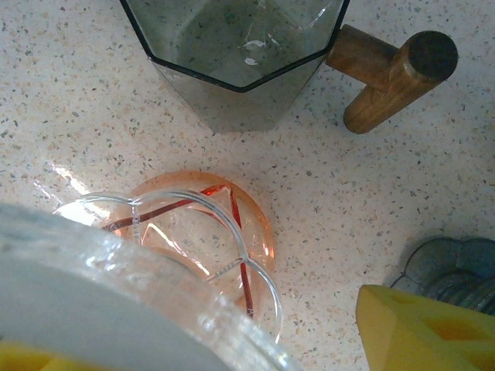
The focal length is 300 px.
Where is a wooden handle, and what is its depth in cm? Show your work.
Position in the image: (401, 75)
Endpoints: (366, 34), (412, 102)
Apparent size = √((412 − 366)² + (102 − 34)²) = 82 px
True size ≈ 3.2 cm
Distance from the camera = focal length × true size ÷ apparent size = 300 × 3.2 ÷ 82 = 11.7 cm
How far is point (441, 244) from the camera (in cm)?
19.1
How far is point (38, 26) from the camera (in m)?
0.19
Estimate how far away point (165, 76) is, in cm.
11.4
